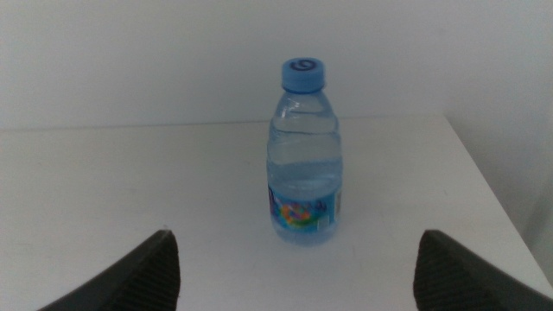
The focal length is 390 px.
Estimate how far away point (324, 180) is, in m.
0.325
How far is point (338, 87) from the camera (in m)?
0.532
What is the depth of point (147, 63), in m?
0.526
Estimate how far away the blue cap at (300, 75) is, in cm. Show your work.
True size ~ 3.1 cm
Edges: (282, 75), (323, 75)
Size in the image = 323 - 282 = 41 px
Depth = focal length * true size / size in the image = 390 * 3.1 / 41 = 29.5 cm
